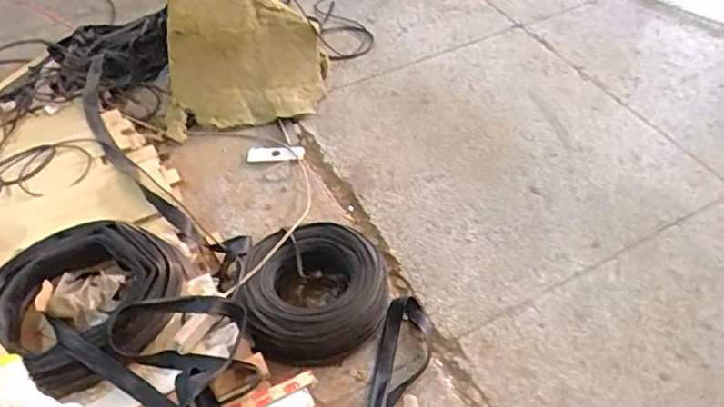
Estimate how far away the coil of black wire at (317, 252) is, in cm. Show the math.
Opposite edges: (232, 296), (390, 296)
Actual size: about 44.0 cm
Size in the image = 390 - 232 = 158 px
Focal length: about 570 px
Depth = focal length * actual size / size in the image = 570 * 44.0 / 158 = 158.7 cm
